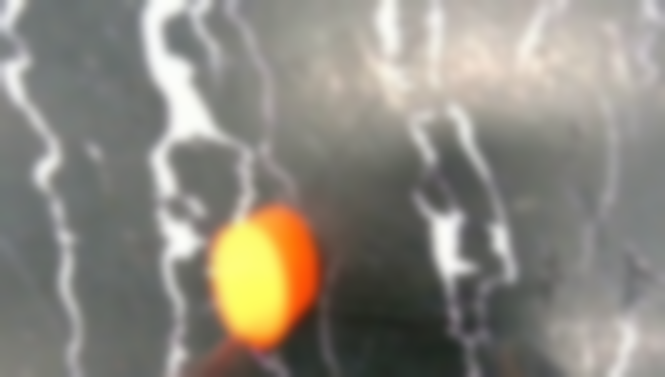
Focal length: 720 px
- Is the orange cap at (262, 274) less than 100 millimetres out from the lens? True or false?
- false
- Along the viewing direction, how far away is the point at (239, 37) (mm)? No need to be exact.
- 174 millimetres
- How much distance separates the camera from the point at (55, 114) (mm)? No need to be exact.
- 181 millimetres
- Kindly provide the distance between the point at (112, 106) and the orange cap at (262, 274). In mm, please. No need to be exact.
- 62 millimetres
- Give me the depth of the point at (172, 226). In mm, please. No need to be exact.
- 179 millimetres
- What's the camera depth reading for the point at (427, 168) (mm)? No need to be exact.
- 170 millimetres
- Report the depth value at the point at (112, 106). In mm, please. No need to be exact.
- 179 millimetres
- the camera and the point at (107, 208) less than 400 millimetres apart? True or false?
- true
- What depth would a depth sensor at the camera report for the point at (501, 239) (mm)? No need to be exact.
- 168 millimetres
